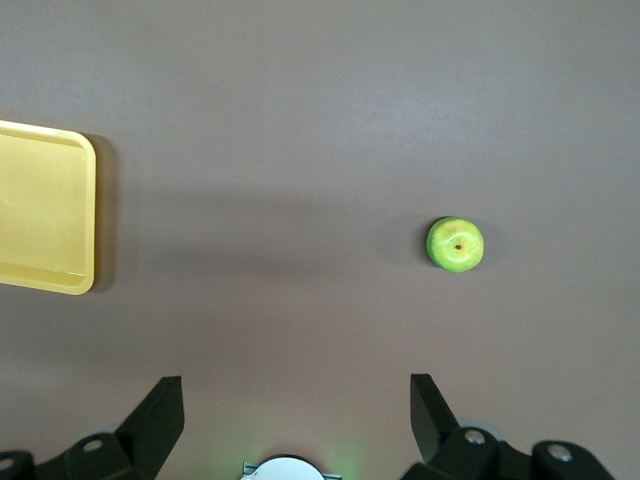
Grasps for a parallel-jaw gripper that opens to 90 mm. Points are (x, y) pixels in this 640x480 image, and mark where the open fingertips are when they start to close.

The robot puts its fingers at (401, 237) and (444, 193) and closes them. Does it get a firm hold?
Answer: No

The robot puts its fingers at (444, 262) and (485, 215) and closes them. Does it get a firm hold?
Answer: No

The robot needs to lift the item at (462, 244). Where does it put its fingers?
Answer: [[431, 264], [475, 220]]

